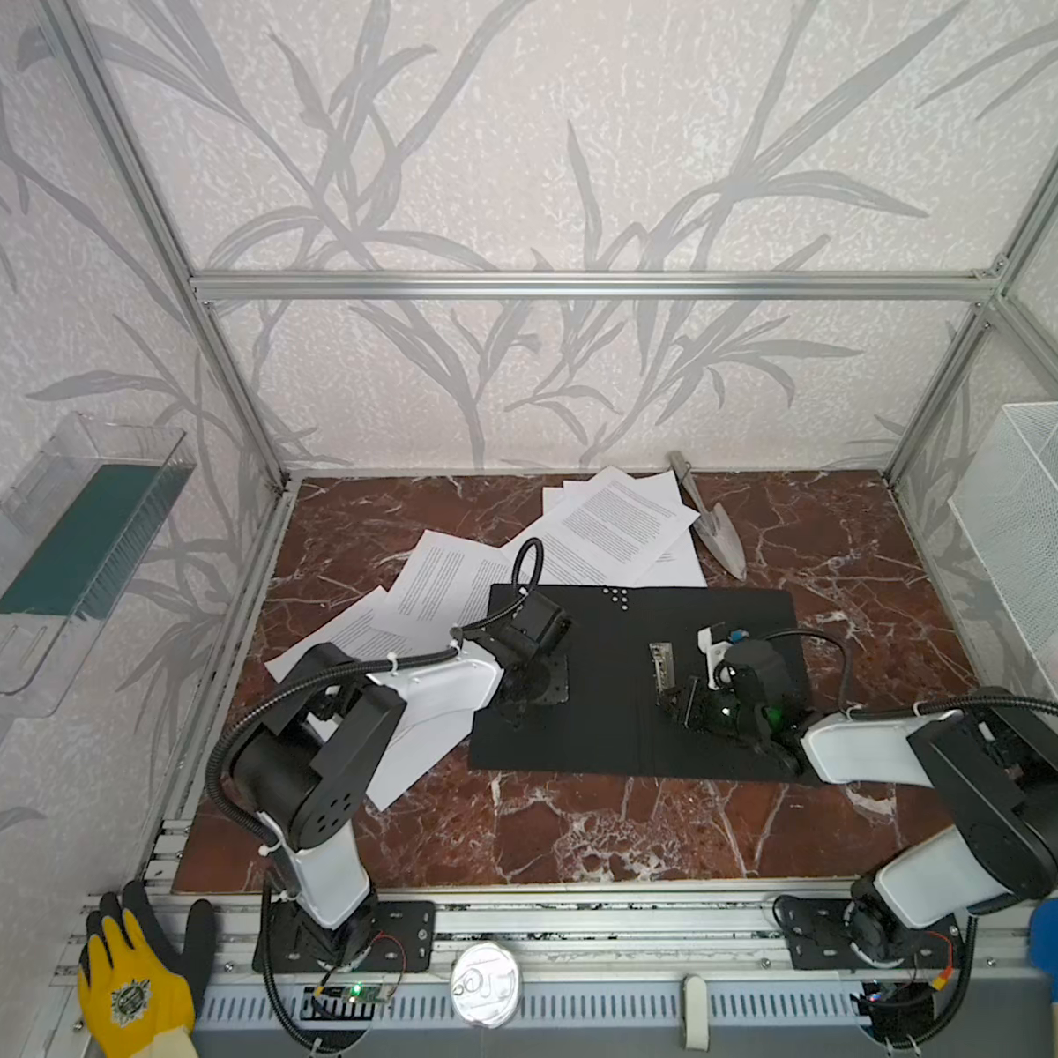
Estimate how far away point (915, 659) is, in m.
0.995
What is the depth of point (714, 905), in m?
0.786
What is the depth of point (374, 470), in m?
1.271
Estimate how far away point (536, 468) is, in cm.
126.7
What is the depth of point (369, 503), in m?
1.199
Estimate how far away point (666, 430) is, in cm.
121.6
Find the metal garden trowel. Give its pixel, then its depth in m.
(712, 521), 1.161 m
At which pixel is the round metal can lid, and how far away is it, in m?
(485, 980), 0.681 m
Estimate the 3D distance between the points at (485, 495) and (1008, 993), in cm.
99.1
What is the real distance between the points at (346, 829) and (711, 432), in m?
0.924
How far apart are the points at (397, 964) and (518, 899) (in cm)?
15.1
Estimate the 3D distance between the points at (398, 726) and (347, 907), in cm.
26.1
